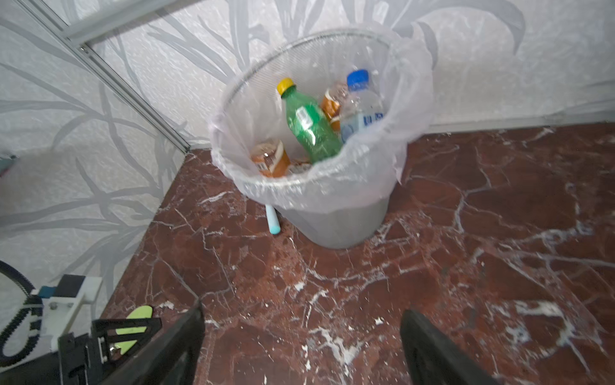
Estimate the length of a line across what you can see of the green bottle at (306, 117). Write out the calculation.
Physical span ≈ 5.6 cm
Edges: (290, 128), (321, 109)
Span in the image = √((321 - 290)² + (128 - 109)²) = 36 px
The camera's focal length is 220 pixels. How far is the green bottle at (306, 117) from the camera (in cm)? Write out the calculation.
Distance = focal length · physical span / span in the image = 220 · 5.6 / 36 = 34.2 cm
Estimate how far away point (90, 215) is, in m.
0.618
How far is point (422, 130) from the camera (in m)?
0.205
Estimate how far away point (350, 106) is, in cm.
35.3
